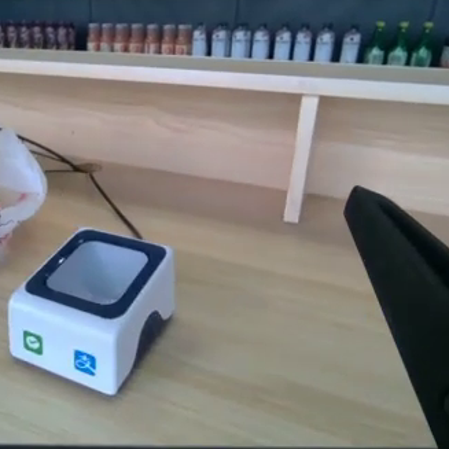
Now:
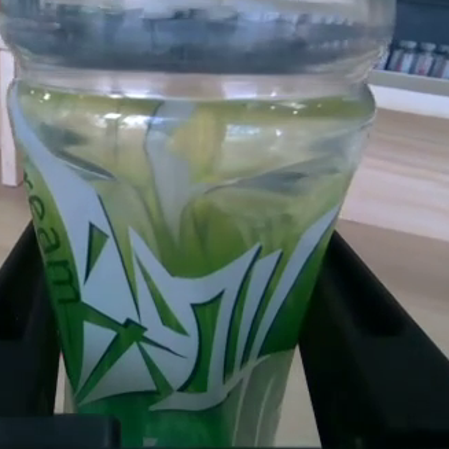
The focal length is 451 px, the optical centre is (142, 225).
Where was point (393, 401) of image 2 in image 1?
on the gripper
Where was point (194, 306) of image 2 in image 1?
out of view
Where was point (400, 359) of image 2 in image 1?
on the gripper
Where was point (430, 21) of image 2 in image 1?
out of view
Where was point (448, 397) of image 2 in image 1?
on the gripper
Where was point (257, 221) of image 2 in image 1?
out of view
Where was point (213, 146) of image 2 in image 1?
out of view
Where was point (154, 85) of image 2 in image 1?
out of view
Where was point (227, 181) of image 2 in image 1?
out of view
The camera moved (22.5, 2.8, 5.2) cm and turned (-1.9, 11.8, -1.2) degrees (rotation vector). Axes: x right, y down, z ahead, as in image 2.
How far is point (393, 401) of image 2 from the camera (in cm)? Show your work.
Match in image 1: it moves with the camera, so can't triangulate
Estimated depth ≈ 6.9 cm
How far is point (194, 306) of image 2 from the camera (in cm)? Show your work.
Match in image 1: out of view, so can't triangulate
Estimated depth ≈ 8.0 cm
